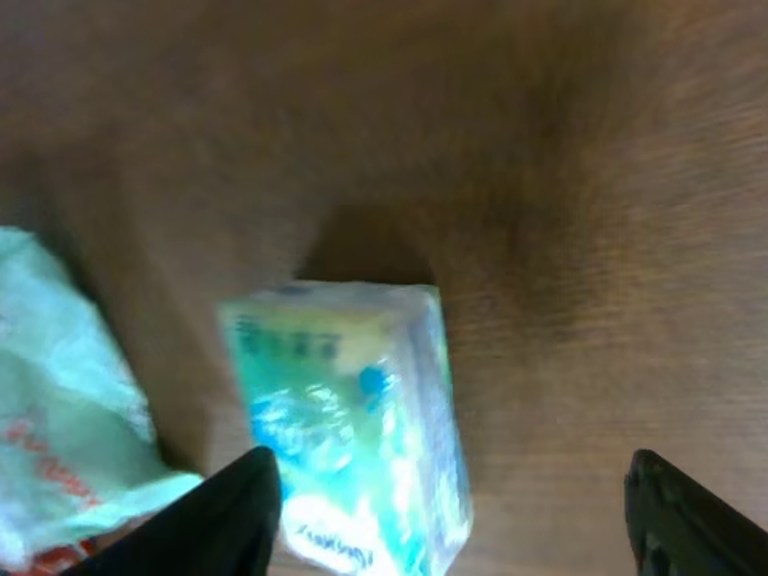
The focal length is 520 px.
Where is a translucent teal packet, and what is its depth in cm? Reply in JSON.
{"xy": [338, 349], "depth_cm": 11.0}
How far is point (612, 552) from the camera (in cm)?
14.2
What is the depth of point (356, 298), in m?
0.12
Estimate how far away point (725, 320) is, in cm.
11.1
